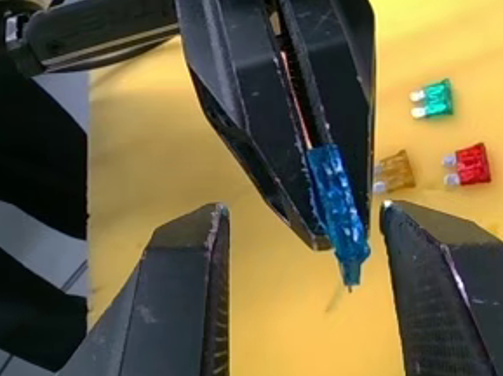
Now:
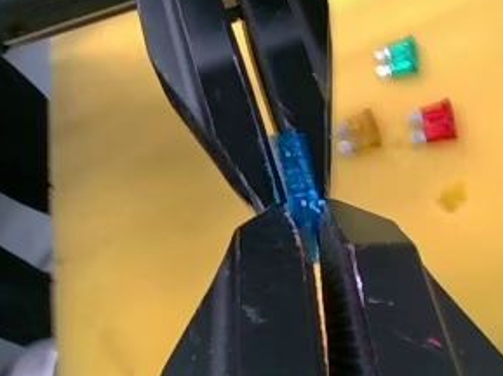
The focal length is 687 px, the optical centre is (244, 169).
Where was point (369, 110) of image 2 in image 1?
[404, 151]
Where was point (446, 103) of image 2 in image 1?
[481, 147]
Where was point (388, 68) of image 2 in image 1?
[424, 111]
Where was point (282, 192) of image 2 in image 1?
moved
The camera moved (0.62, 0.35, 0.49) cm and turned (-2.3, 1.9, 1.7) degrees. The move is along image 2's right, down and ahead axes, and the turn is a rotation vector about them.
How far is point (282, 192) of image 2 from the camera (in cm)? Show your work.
In image 1: it moved, so can't triangulate
Depth by eye ≈ 11.0 cm
